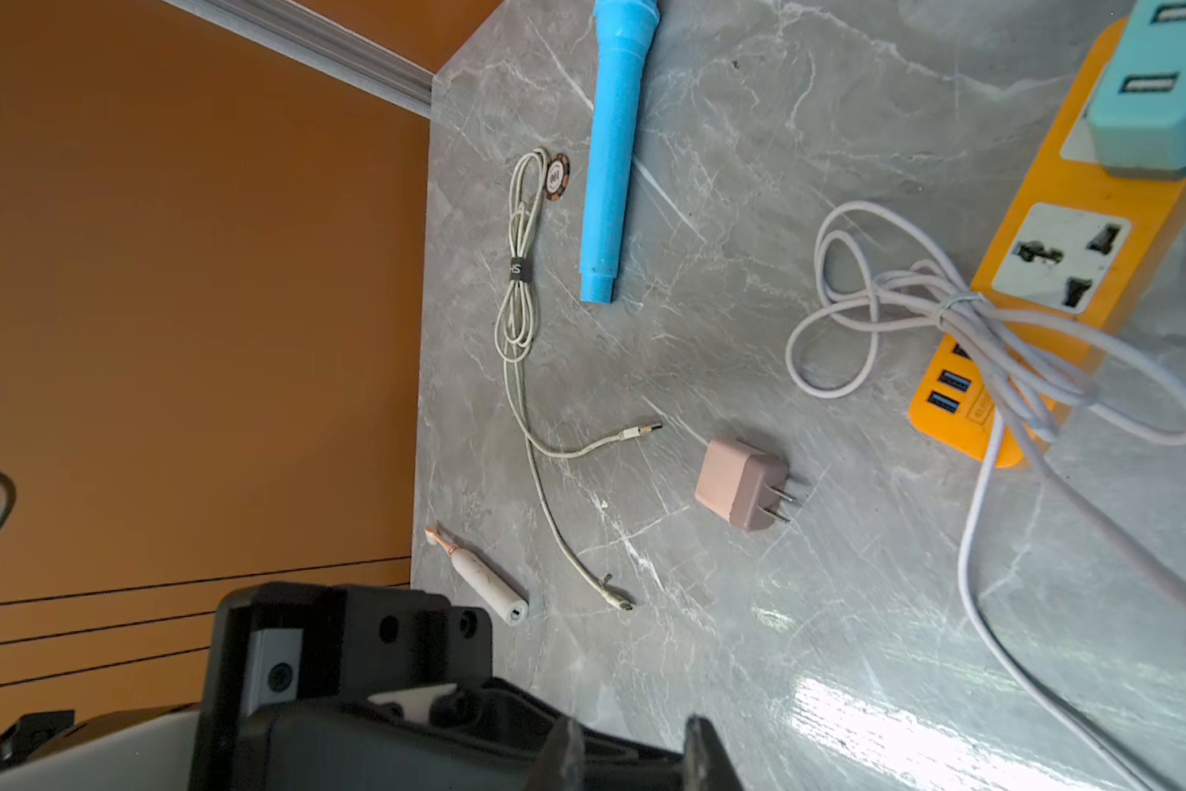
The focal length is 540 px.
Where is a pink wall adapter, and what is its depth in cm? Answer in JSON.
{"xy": [742, 483], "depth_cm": 31.6}
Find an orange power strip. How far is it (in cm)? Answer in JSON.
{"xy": [1047, 240], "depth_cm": 21.3}
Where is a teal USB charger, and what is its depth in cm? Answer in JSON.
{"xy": [1171, 74], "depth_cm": 15.6}
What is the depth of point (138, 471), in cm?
58.7
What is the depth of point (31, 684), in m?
0.535
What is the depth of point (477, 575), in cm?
55.6
